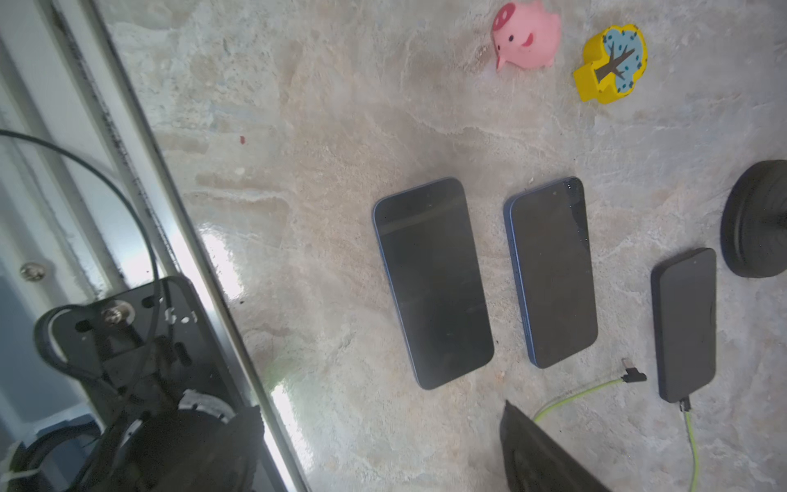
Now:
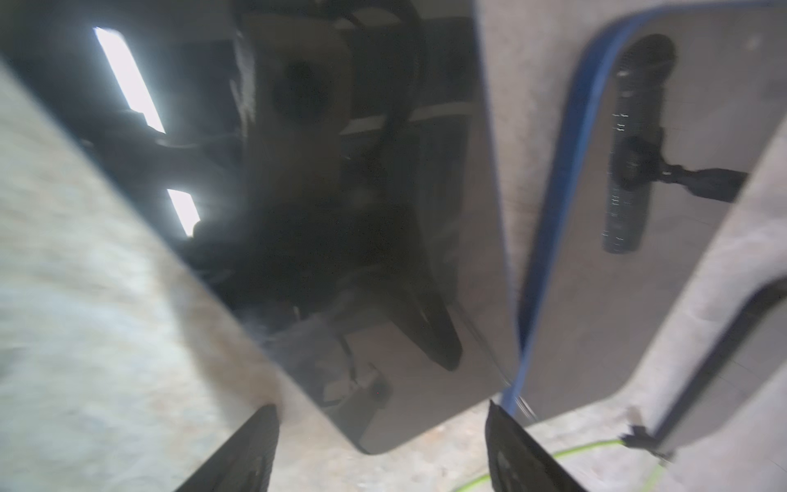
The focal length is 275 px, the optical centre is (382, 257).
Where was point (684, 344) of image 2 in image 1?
[629, 308]
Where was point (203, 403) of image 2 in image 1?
[402, 355]
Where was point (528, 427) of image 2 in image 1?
[555, 374]
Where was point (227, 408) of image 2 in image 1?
[410, 358]
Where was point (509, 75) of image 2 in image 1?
[484, 218]
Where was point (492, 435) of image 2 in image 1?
on the gripper
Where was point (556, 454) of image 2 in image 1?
[587, 400]
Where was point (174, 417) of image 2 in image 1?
[392, 363]
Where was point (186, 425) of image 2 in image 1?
[396, 368]
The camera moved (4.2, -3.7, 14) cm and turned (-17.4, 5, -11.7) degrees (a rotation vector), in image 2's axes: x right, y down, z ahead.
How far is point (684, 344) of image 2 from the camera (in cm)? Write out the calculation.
Match in image 1: (629, 308)
Lens distortion: small
Corrected for the turn = (629, 308) rotated by (17.4, -5, 11.7) degrees = (576, 266)
Parallax in x = 576 − 684 = -108 px
Pixels from centre = 576 − 382 = 194 px
Depth = (focal length × move right − pixels from centre × move ahead) / parallax = (275 × 4.2 − 194 × 14) / (-108) = (1155 − 2716) / (-108) = -1561 / (-108) = 14.5 cm
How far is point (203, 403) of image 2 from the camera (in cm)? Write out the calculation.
Match in image 1: (402, 355)
Lens distortion: small, but non-square pixels can throw off triangulation
Estimated depth ≈ 8.3 cm
